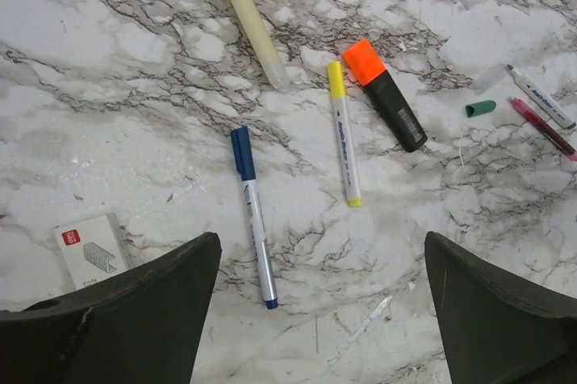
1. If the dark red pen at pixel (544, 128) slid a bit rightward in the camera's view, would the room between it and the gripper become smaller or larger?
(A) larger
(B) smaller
(A) larger
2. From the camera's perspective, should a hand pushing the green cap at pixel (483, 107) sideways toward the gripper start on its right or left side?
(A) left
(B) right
(B) right
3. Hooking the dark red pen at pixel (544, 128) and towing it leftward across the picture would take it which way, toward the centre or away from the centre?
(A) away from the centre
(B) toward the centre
(B) toward the centre
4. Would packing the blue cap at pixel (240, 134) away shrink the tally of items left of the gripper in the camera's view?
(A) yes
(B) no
(A) yes
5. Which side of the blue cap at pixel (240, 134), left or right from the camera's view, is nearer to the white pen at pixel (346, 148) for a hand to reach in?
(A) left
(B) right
(B) right
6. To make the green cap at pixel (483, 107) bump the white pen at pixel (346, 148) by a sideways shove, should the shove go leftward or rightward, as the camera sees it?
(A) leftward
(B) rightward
(A) leftward
